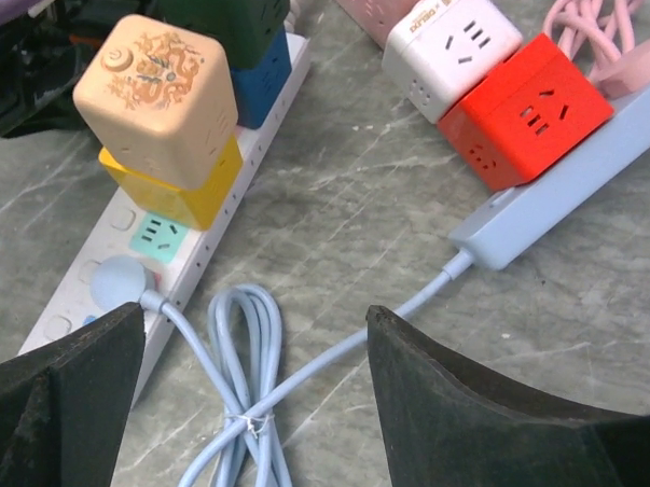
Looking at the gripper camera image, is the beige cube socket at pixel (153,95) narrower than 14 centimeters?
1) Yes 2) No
1)
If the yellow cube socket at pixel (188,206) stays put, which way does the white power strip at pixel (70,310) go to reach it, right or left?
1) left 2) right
2)
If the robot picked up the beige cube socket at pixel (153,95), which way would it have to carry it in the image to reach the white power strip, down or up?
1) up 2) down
2)
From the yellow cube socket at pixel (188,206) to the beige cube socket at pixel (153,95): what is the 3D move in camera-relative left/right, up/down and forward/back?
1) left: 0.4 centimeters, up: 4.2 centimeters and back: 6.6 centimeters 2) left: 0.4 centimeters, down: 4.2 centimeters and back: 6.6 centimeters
1)
